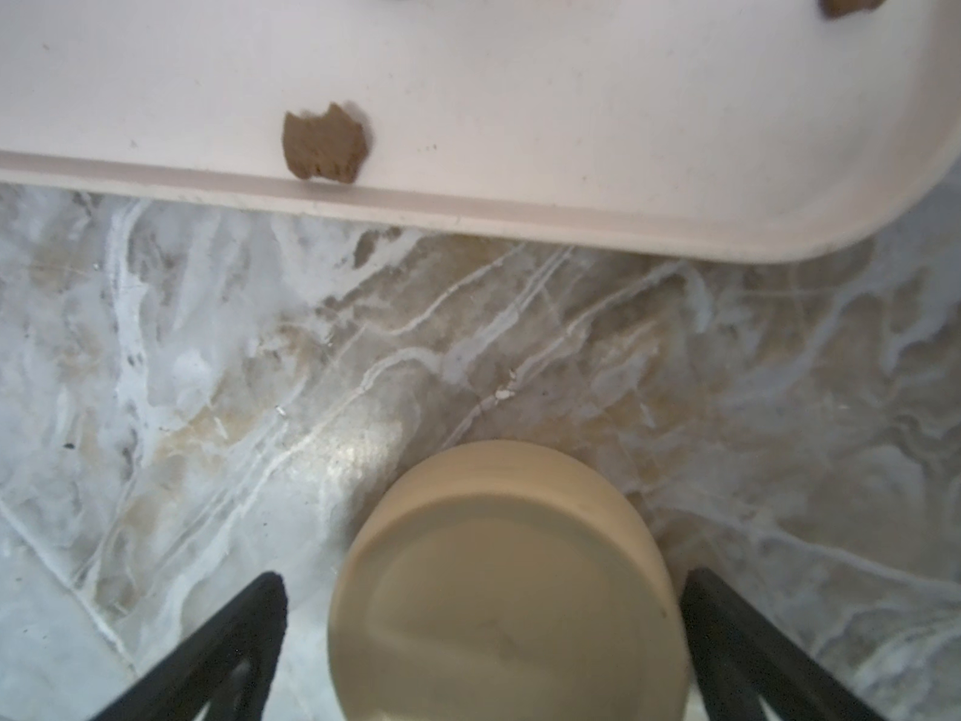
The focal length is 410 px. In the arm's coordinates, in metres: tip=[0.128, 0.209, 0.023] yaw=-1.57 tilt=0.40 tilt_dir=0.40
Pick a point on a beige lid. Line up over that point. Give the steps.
Beige lid: pixel (511, 629)
Where the gripper would land: (488, 592)
Error right in the image ≈ 0.006 m
Error up in the image ≈ -0.004 m
Image right, in the arm's axes = (cos(yaw), sin(yaw)) = (cos(-1.57), sin(-1.57)) = (0.001, -1.000)
Image up, in the arm's axes = (-sin(yaw), cos(yaw)) = (1.000, 0.001)
Move = error right * image right + error up * image up = 0.006 * (0.001, -1.000) + (-0.004) * (1.000, 0.001) = (-0.004, -0.006) m
Goal = tip + move = (0.128, 0.209) + (-0.004, -0.006) = (0.124, 0.203) m
Length of the move = sqrt((-0.004)^2 + (-0.006)^2) = 0.007 m
Lined up before the move (within 0.02 m)? 0.007 < 0.02, so yes
